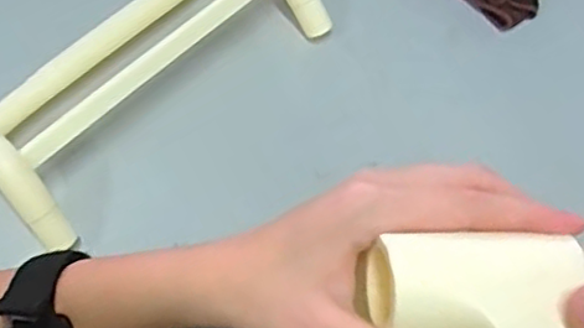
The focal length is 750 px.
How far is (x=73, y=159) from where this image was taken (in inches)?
23.91

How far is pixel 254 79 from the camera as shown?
66.3 cm

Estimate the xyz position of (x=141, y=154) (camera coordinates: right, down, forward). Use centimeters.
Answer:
(-13.2, -0.8, 64.4)

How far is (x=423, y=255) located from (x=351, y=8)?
483 millimetres

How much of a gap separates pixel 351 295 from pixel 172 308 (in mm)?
70

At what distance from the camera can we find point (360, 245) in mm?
271

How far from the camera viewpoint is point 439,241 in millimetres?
267

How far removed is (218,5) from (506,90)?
27.1cm

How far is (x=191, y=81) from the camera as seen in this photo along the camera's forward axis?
65.6 cm

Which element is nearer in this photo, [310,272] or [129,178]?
[310,272]

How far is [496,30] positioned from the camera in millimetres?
719

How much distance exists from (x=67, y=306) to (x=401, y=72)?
45.5 cm

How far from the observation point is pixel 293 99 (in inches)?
26.25

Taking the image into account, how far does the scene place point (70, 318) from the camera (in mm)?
301

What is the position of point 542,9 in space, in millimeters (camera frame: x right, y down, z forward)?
(233, -148, 743)

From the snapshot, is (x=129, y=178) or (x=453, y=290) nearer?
(x=453, y=290)

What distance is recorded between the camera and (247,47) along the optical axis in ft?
2.199

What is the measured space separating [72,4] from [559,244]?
0.810 m

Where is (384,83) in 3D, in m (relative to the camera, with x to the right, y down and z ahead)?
(0.081, -0.073, 0.685)

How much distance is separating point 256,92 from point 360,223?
1.331ft
